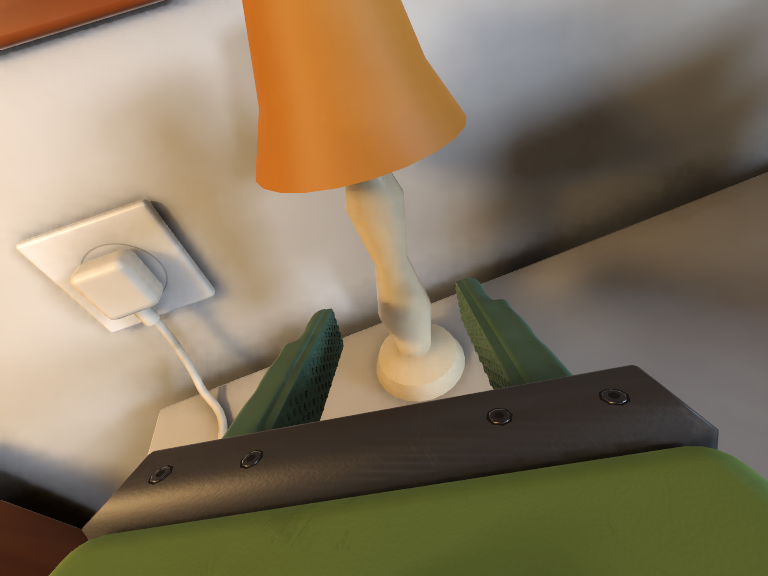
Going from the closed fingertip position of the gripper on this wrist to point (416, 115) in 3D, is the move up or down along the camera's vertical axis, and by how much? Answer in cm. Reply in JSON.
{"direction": "up", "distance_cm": 7.6}

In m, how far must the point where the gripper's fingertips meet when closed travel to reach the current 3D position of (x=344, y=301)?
0.141

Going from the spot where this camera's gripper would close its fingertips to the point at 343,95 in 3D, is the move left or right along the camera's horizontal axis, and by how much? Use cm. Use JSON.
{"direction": "left", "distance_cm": 2.1}

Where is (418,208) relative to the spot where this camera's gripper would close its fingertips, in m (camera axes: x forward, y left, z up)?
(0.099, -0.022, 0.081)

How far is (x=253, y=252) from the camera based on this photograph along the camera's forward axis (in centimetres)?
26.6

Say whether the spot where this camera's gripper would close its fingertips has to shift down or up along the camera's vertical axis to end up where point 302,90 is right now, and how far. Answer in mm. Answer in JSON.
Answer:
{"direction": "up", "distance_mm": 82}

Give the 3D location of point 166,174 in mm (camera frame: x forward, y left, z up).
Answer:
(219, 141, 73)

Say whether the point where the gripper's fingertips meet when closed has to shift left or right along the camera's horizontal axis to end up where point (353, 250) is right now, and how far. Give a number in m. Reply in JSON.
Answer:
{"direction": "left", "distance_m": 0.033}

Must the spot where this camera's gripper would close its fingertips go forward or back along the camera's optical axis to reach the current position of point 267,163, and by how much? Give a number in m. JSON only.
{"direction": "back", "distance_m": 0.051}

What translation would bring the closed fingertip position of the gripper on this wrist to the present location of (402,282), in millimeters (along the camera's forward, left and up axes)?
(14, -4, 18)

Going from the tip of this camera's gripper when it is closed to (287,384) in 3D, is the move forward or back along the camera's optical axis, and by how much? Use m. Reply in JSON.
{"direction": "back", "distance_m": 0.067}

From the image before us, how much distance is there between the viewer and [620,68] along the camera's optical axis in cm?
26.3

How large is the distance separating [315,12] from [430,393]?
21.4cm

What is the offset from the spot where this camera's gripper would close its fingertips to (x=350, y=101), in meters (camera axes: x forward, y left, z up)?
(-0.070, 0.019, 0.078)

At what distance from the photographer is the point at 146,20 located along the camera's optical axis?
176 millimetres

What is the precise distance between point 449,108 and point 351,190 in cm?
5.7

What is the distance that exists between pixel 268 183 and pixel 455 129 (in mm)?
77

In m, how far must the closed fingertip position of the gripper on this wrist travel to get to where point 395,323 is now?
0.030

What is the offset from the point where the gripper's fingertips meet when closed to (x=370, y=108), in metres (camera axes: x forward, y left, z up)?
(-0.069, 0.012, 0.076)

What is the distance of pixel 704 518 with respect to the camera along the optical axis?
40mm
